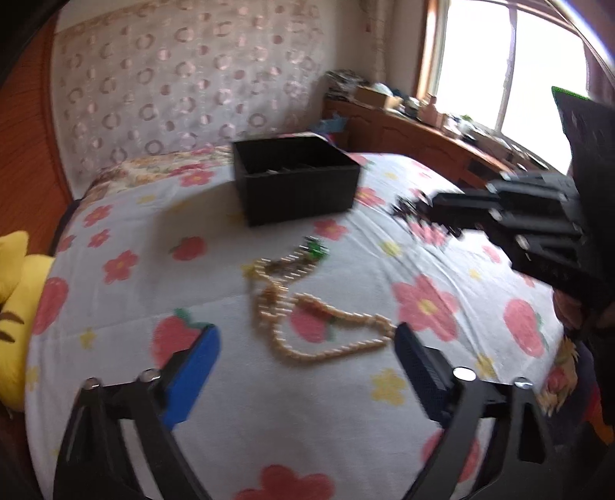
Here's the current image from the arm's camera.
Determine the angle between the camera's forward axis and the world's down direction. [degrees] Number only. 48
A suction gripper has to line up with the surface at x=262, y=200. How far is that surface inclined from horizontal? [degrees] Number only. 90
